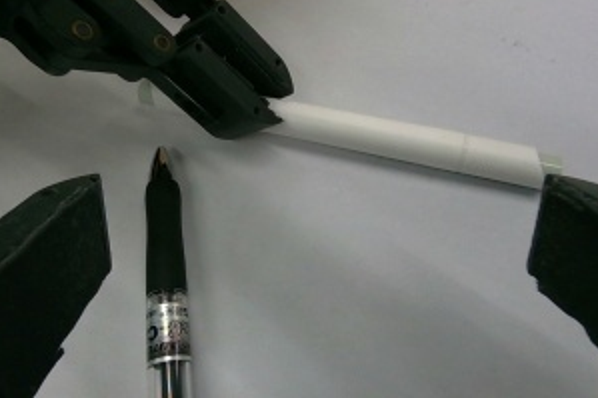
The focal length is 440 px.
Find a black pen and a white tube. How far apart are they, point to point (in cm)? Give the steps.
Black pen: pixel (167, 313), depth: about 11.9 cm
White tube: pixel (447, 151), depth: about 14.0 cm
Difference in the image plane: about 9.6 cm
Depth difference = 14.0 - 11.9 = 2.1 cm
Distance = sqrt(difference in the image plane^2 + depth difference^2) = sqrt(9.6^2 + 2.1^2) = 9.8 cm
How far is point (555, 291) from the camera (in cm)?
8.1
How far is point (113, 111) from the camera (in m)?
0.178
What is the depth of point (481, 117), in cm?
15.7
